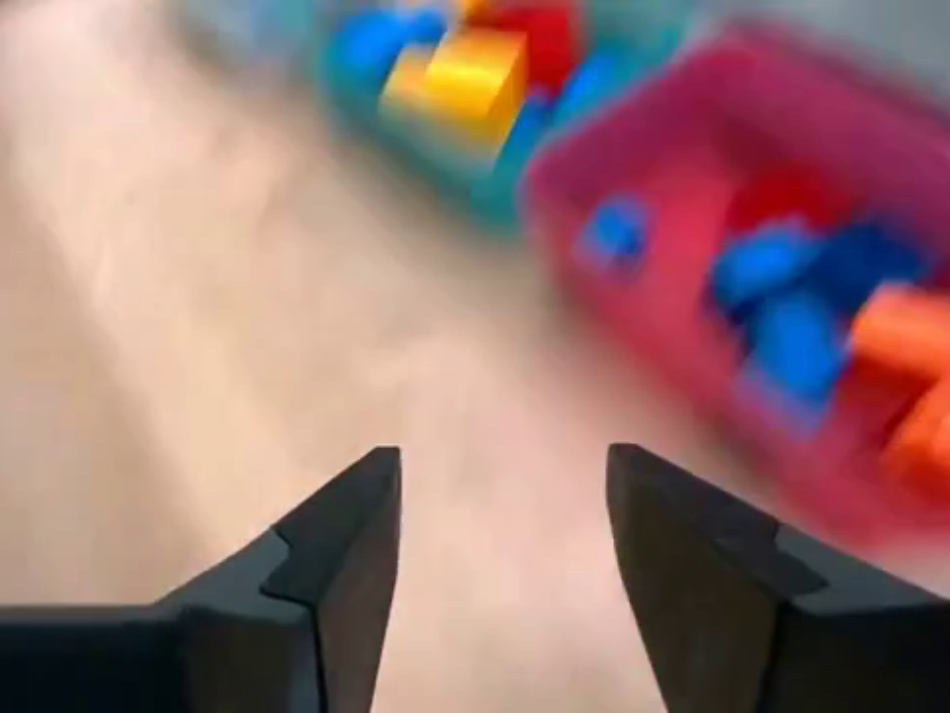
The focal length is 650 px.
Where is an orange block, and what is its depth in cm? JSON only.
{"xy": [917, 325], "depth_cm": 21.4}
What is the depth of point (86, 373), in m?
0.314
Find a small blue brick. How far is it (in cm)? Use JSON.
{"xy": [618, 238], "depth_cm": 26.1}
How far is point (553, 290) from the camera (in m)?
0.292
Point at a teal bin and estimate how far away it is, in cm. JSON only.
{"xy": [626, 40], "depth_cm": 30.8}
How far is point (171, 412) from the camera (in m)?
0.295
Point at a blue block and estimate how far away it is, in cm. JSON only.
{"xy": [762, 264], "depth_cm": 24.7}
